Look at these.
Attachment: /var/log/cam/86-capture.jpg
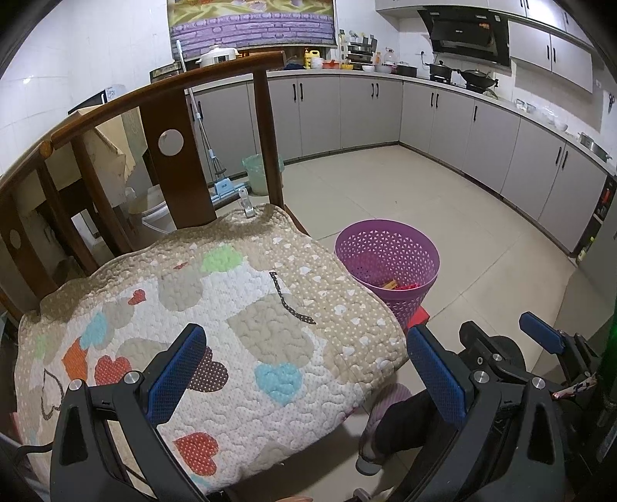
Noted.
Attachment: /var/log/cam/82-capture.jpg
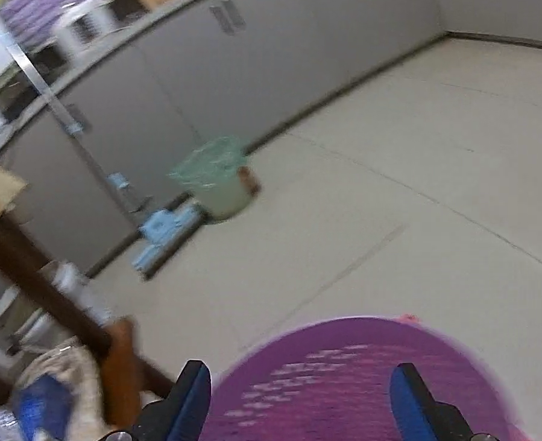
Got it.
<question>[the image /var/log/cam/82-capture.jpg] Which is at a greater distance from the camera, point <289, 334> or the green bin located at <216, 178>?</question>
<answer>the green bin located at <216, 178></answer>
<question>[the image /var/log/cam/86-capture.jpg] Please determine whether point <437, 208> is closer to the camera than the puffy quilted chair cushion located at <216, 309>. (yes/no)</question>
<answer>no</answer>
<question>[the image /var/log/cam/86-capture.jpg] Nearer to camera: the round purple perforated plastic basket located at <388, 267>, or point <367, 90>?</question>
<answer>the round purple perforated plastic basket located at <388, 267></answer>
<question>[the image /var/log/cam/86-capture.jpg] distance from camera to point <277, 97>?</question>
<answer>140 cm</answer>
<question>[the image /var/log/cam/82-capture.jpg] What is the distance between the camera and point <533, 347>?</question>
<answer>49 cm</answer>
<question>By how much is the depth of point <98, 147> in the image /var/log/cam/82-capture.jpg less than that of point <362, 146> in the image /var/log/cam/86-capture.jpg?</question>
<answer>65 cm</answer>
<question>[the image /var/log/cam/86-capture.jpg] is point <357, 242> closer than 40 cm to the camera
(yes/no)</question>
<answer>no</answer>
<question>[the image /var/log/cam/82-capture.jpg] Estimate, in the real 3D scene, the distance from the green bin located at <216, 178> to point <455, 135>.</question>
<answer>79 cm</answer>
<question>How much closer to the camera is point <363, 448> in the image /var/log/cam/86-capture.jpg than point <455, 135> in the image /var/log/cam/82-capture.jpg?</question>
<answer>61 cm</answer>
